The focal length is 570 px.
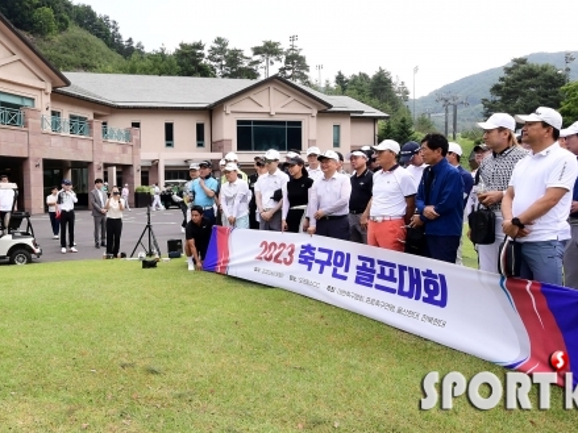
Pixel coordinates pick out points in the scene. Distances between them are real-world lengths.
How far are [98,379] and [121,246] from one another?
11434 millimetres

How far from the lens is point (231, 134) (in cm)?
4262

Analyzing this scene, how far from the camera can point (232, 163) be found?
32.0ft

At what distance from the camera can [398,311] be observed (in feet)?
19.5

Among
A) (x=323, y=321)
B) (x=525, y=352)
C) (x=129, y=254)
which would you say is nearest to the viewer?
(x=525, y=352)

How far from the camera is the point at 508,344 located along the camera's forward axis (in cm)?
498

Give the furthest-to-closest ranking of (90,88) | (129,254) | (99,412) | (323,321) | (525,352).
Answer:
1. (90,88)
2. (129,254)
3. (323,321)
4. (525,352)
5. (99,412)

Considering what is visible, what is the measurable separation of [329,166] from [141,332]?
3558mm

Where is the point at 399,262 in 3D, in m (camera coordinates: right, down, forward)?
(1.13, 0.48, 6.03)

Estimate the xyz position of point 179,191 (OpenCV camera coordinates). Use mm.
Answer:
(-6355, -1454, 32421)

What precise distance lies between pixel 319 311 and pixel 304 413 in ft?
9.02

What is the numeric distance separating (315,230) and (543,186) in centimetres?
363

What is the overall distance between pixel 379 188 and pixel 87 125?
27.4 m

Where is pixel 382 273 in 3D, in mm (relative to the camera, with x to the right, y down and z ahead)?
(995, 610, 6243)

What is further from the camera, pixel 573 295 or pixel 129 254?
pixel 129 254

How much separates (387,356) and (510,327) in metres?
1.05

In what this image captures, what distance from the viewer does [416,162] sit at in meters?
8.21

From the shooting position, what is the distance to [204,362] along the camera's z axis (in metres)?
4.90

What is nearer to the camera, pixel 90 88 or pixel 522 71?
pixel 90 88

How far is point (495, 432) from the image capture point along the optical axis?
3.85m

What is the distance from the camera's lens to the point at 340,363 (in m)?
5.01

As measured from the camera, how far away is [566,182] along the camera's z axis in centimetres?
484
